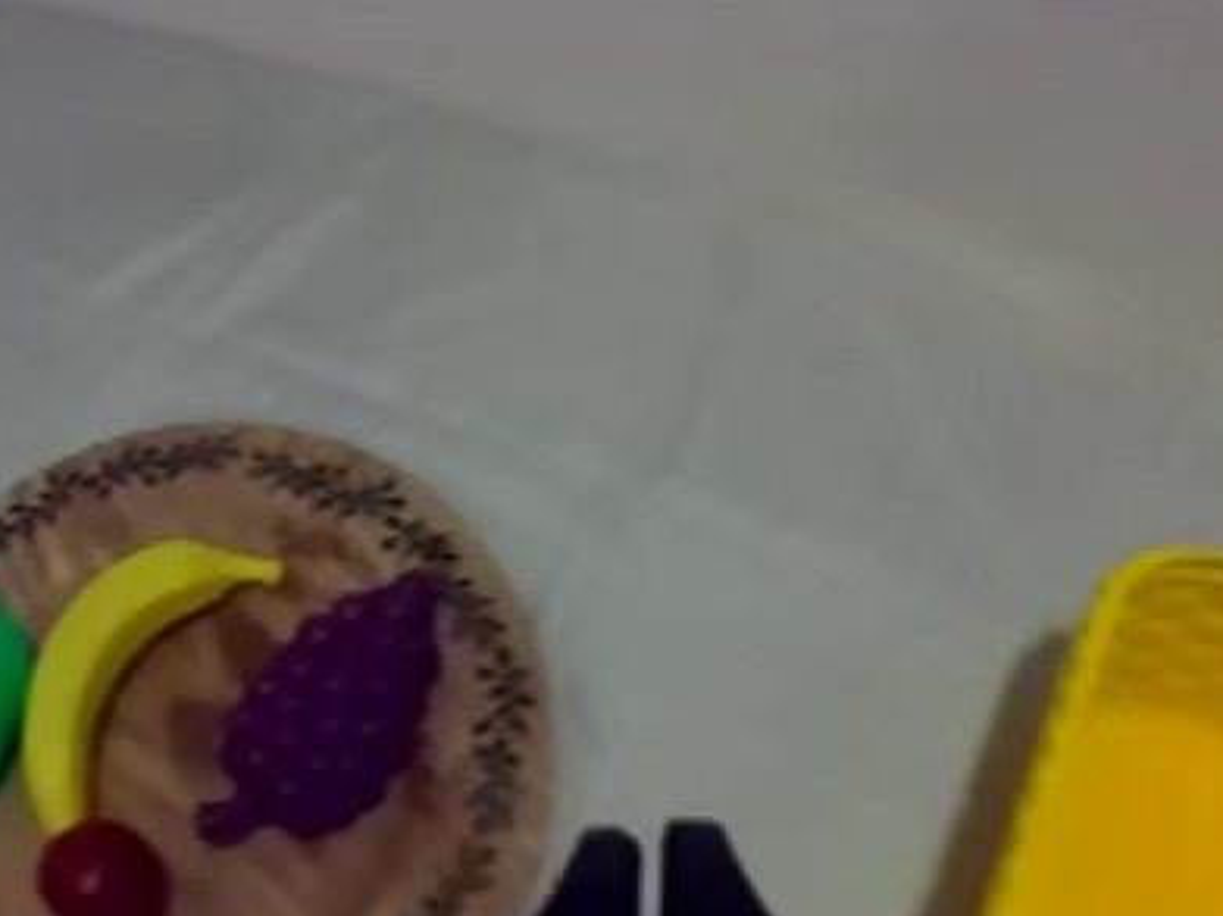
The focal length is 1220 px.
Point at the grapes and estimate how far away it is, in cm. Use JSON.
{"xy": [336, 714], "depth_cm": 41.0}
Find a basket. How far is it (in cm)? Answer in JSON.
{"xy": [1221, 858], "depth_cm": 46.8}
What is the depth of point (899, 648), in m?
0.501
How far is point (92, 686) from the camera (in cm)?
42.3
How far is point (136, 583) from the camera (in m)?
0.441
